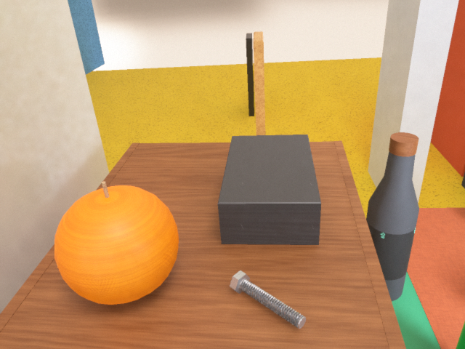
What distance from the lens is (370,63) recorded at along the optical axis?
4.42 meters

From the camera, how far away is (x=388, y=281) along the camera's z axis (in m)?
0.52

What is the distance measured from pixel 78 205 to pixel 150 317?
0.08 m

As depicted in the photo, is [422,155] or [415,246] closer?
[415,246]

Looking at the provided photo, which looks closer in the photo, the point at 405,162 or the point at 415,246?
the point at 405,162

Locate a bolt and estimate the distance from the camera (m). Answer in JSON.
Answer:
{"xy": [266, 299], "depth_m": 0.245}

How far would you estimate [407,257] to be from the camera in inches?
20.12

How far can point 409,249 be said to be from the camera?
50.6 cm

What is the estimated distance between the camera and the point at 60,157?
1.431ft

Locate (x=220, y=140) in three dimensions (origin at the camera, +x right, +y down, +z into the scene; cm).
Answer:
(-8.6, -24.2, 284.5)

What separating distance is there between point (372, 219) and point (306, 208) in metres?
0.25

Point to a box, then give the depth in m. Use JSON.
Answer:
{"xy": [269, 192], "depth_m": 0.296}

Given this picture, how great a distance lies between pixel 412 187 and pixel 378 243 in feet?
0.28

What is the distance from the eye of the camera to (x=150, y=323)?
0.24 meters

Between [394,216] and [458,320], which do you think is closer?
[394,216]

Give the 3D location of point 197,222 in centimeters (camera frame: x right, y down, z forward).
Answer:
(-2.9, 4.0, 33.5)

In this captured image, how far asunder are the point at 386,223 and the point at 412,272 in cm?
15.4

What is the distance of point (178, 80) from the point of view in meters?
4.29

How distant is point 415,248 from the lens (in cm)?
63.1
